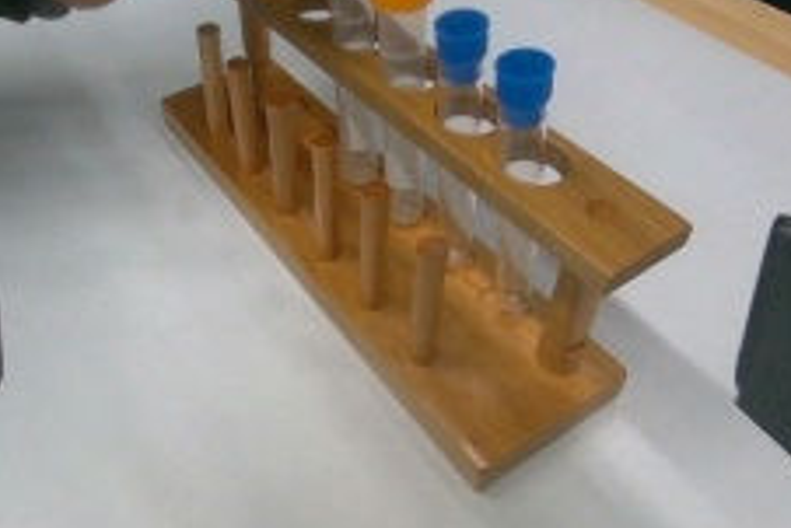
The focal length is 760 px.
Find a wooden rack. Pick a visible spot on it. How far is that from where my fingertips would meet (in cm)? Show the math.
Where the fingertips would meet: pixel (349, 242), depth ≈ 11.2 cm
Wooden rack: pixel (498, 379), depth ≈ 26.1 cm
Forward = object depth - fingertip depth = 26.1 - 11.2 = 14.9 cm
Right of the fingertips ≈ 6.3 cm
Down from the fingertips ≈ 5.6 cm
Distance = √(forward² + right² + down²) = √(14.9² + 6.3² + 5.6²) = 17.1 cm
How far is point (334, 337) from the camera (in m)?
0.29
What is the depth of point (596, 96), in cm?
40.4
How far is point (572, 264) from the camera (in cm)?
21.3
